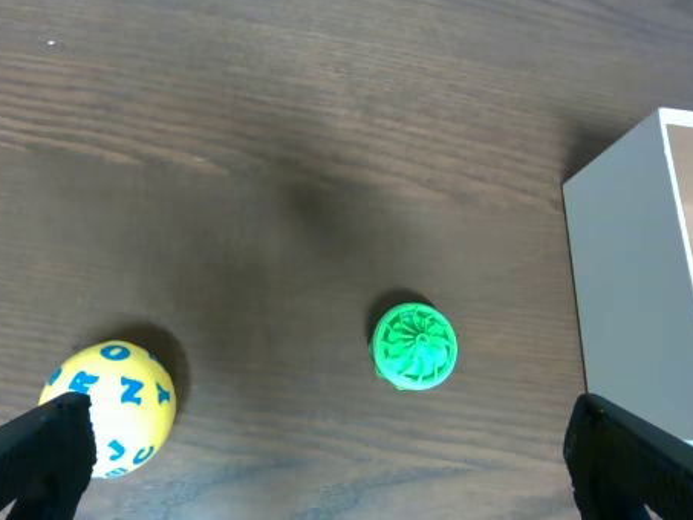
Turn the picture a full 360 degrees. Is the lettered ball now to the right or left of the green round toy? Answer: Left.
If the lettered ball were pushed sideways until it fit snugly against the green round toy, which way would it travel in the photo, left or right? Answer: Right.
